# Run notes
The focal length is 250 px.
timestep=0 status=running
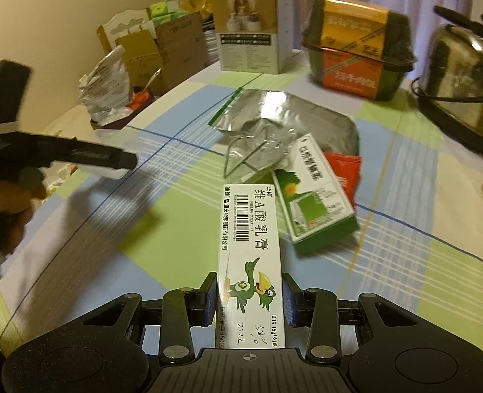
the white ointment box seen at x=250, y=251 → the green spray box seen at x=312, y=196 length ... 94 mm
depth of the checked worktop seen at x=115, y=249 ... 239 mm
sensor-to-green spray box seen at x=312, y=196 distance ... 210 mm
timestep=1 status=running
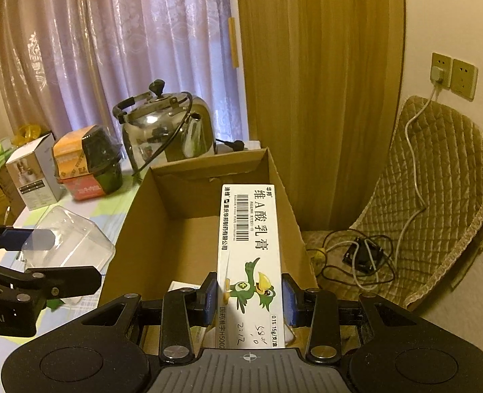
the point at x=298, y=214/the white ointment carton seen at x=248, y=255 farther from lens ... The point at x=298, y=214
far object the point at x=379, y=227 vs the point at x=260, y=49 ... The point at x=379, y=227
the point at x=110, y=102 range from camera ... 1367 mm
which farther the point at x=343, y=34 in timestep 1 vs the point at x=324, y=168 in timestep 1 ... The point at x=324, y=168 in timestep 1
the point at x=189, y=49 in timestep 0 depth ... 1102 mm
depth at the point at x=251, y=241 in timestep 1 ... 143 mm
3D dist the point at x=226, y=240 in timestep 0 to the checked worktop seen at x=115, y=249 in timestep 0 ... 159 mm
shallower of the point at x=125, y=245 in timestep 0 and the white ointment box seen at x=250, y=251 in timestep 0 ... The white ointment box seen at x=250, y=251 in timestep 0
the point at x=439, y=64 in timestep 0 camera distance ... 282 mm
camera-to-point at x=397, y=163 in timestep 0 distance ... 281 mm
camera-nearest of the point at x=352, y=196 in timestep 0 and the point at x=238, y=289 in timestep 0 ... The point at x=238, y=289 in timestep 0
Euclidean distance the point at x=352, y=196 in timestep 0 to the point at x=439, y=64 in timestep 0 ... 315 mm
